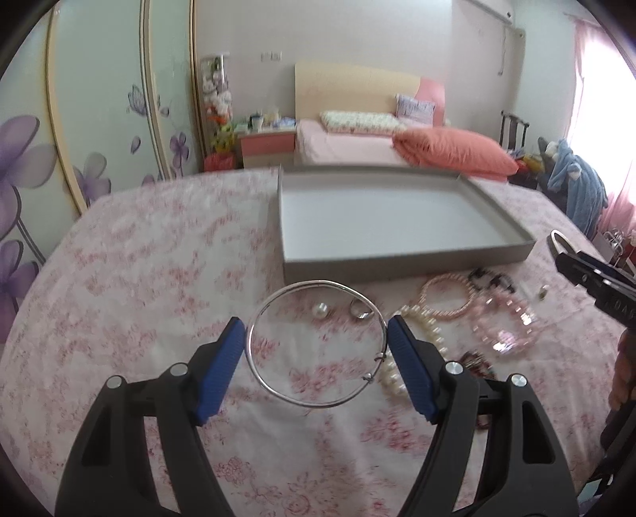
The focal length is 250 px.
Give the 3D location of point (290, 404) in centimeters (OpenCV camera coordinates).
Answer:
(-1.8, 9.5, 14.0)

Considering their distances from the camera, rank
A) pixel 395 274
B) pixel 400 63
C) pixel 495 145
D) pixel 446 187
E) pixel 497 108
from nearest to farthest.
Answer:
pixel 395 274
pixel 446 187
pixel 495 145
pixel 400 63
pixel 497 108

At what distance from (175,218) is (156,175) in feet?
4.212

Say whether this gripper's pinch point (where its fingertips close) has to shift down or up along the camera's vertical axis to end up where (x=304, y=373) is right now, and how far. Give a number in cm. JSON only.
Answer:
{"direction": "down", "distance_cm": 4.5}

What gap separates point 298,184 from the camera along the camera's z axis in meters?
0.349

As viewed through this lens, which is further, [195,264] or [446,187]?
[446,187]

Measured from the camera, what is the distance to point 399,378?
154mm

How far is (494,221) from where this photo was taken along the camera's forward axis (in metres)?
0.306

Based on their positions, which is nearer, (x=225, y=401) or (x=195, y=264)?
(x=225, y=401)

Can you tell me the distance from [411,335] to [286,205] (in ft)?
0.848

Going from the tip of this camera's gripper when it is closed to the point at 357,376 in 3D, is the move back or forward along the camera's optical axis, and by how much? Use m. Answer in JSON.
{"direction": "forward", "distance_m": 0.026}

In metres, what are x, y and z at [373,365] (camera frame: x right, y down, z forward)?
(0.041, 0.077, 0.163)

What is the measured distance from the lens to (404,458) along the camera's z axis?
11.0 cm

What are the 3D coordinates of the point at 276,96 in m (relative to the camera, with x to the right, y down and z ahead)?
(-0.363, -1.449, 1.803)

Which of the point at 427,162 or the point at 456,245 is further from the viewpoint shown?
the point at 427,162

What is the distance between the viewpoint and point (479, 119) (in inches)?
80.71

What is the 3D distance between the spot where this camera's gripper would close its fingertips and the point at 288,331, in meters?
0.061

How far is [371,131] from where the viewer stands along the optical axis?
1.651 m

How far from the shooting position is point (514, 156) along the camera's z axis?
165.2 cm

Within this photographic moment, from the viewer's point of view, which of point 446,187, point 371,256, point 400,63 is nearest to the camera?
point 371,256

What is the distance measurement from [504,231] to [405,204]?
0.542 feet

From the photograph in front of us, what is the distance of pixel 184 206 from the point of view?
32.3 cm

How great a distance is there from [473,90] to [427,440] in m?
3.102

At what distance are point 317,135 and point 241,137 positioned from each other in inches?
24.15

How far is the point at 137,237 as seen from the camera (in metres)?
0.268

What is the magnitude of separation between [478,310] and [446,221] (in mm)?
151

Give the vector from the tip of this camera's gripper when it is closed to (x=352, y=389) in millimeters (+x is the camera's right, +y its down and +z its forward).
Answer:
(24, 54, 18)
